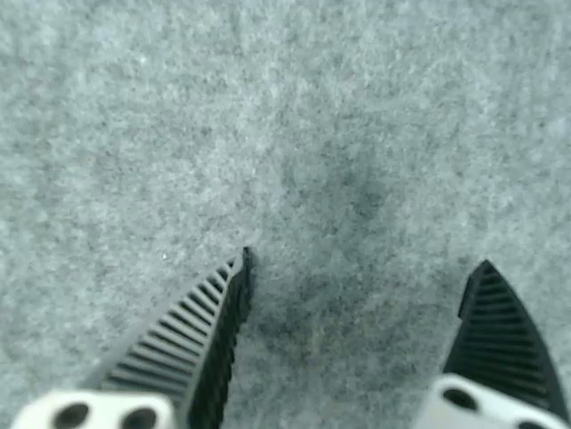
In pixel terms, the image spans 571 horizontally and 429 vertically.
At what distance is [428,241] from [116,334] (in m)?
0.104

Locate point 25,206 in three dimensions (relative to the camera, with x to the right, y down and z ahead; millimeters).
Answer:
(-66, -1, 107)

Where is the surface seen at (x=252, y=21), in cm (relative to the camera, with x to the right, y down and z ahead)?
(-0.7, -5.2, 11.3)

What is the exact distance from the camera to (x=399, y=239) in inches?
5.42

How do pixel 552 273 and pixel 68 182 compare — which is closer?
pixel 68 182

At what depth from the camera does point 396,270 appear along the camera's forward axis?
0.460 ft

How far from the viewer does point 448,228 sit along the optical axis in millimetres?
141

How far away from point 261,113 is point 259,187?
2.2cm

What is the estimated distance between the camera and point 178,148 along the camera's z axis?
4.39 inches

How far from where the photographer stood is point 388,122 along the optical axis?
0.419 ft

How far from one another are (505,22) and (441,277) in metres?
0.086

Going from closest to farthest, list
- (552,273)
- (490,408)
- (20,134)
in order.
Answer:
1. (490,408)
2. (20,134)
3. (552,273)

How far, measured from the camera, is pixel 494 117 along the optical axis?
13.6 centimetres

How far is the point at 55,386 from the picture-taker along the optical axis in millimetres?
118

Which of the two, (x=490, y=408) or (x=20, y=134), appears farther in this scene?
(x=20, y=134)

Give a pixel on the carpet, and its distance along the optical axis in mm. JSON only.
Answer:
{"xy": [268, 107], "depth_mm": 119}

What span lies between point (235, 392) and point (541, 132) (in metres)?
0.136

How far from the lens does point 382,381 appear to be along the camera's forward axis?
0.147 m
